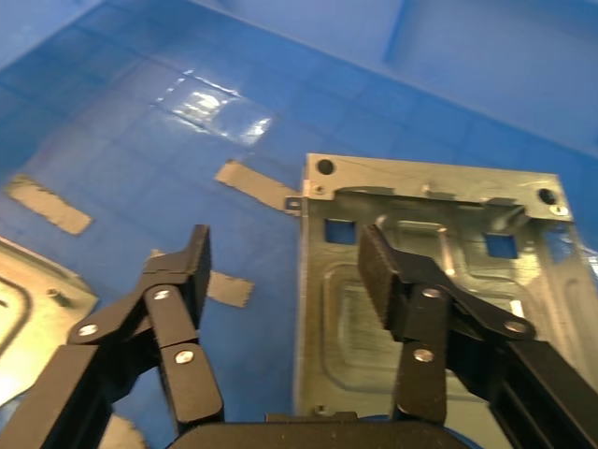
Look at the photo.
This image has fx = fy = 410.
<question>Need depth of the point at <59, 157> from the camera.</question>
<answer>20.8 centimetres</answer>
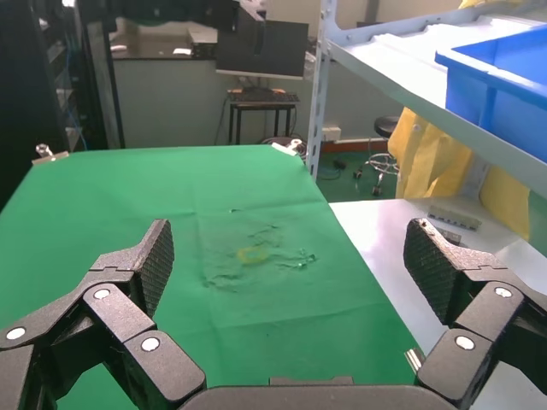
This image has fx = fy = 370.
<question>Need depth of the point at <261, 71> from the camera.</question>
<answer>215.8 centimetres</answer>
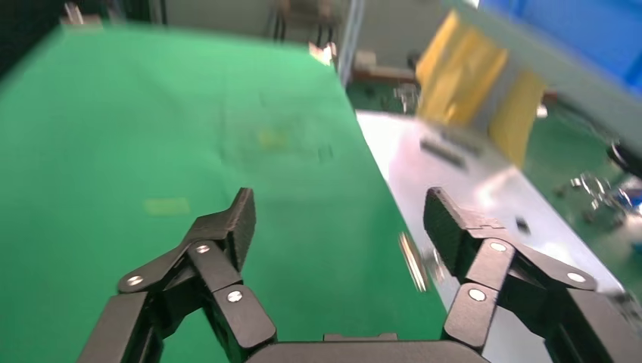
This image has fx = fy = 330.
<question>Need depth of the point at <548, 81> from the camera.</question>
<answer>26.4 centimetres</answer>
